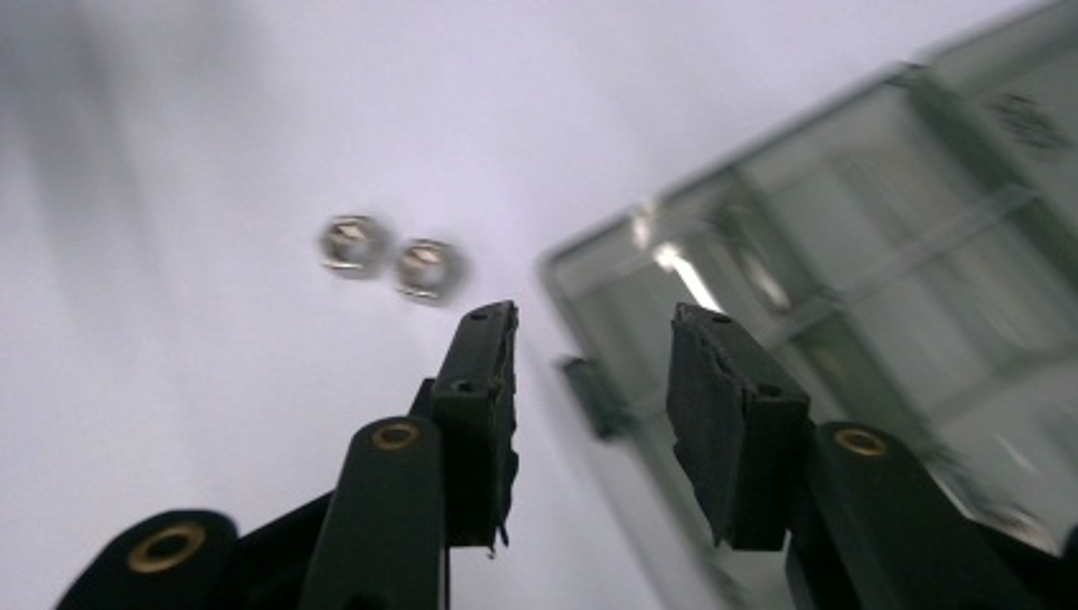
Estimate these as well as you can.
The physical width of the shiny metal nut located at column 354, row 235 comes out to 22 mm.
